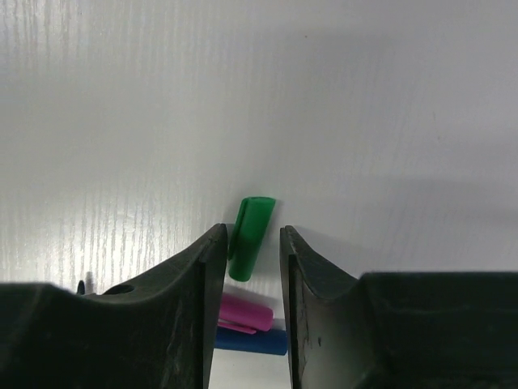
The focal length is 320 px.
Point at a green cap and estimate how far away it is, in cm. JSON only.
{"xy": [252, 237], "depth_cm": 14.6}
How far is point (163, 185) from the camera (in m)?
0.143
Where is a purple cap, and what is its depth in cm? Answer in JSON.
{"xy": [244, 311], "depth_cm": 15.4}
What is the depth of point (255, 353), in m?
0.168
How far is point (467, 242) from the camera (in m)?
0.165
